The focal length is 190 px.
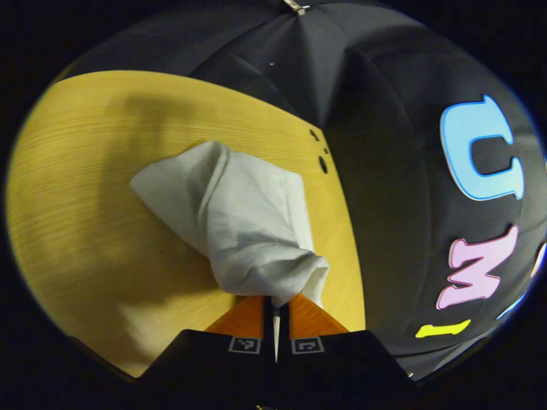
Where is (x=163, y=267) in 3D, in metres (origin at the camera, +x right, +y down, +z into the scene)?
(-0.083, 0.053, 0.112)

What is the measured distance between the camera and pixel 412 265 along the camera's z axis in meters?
0.440

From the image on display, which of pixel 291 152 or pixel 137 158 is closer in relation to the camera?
pixel 137 158

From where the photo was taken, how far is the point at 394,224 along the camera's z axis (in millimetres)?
474

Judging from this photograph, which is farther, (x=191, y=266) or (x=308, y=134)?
(x=308, y=134)

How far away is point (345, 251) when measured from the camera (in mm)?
472

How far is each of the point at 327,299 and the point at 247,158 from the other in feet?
1.137

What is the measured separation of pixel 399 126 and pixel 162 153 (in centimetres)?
52.4

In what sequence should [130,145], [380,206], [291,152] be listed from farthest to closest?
[380,206] > [291,152] > [130,145]

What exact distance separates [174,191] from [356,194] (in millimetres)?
543

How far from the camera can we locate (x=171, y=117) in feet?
0.448

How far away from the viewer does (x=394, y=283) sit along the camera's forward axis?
51.1cm

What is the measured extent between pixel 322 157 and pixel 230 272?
16.90 inches

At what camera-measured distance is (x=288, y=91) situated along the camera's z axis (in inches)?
18.28

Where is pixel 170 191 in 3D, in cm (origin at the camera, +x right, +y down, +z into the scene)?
(-8.3, -1.3, 13.0)

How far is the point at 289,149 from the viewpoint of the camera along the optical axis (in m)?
0.317

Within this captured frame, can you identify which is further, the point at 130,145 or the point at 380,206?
the point at 380,206

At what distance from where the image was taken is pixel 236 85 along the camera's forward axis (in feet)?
1.371

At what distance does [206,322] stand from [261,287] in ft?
0.242

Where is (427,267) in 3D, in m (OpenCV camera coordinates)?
(0.495, 0.227, 0.398)

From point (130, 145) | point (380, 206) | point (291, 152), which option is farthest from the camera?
point (380, 206)

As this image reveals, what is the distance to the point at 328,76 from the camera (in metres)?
0.393

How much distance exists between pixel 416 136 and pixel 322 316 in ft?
1.661
